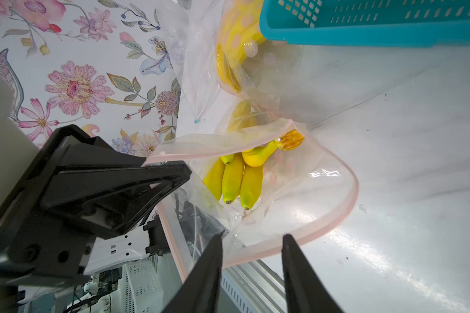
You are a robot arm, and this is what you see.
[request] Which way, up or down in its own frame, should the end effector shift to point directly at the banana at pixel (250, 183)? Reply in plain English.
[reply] In gripper coordinates, pointing straight at the banana at pixel (250, 183) requires the gripper to move down.
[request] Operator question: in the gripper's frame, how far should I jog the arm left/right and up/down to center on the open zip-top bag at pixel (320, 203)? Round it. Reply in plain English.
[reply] The alignment correction needed for the open zip-top bag at pixel (320, 203) in the gripper frame is 4 inches to the right and 5 inches down.
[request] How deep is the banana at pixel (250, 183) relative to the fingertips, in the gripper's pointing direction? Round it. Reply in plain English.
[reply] The remaining forward travel before the fingers are even with the banana at pixel (250, 183) is 6 inches.
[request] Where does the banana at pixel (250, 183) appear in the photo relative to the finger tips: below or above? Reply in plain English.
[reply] The banana at pixel (250, 183) appears above the finger tips in the photo.
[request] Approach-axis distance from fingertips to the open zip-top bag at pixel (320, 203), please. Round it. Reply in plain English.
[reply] The forward offset of the open zip-top bag at pixel (320, 203) from the gripper's fingertips along the approach axis is 6 inches.
